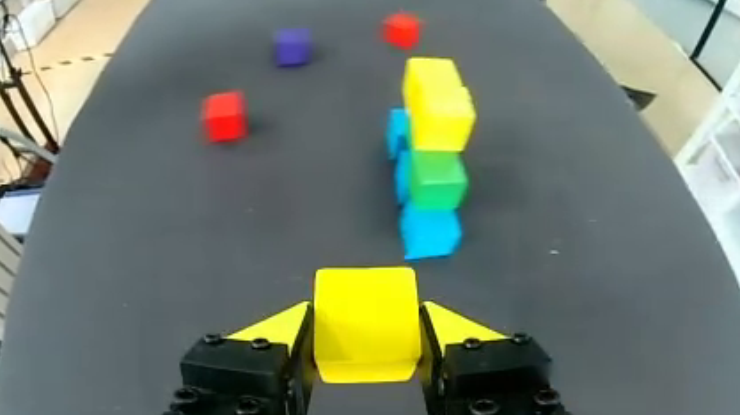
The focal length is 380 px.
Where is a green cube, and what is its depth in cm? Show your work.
Position in the image: (437, 183)
Endpoints: (410, 179), (467, 182)
Apparent span = √((467 − 410)² + (182 − 179)²) = 57 px
Actual span ≈ 3.4 cm
Distance = focal length × actual span / apparent span = 380 × 3.4 / 57 = 22.7 cm
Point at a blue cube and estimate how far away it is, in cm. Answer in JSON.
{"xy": [430, 233], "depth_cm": 23.5}
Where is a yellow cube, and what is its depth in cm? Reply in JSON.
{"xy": [366, 307], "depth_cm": 10.2}
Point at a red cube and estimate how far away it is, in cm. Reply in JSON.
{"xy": [224, 109], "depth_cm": 28.8}
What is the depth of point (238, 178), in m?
0.282
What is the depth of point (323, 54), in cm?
40.0
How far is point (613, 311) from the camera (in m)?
0.231
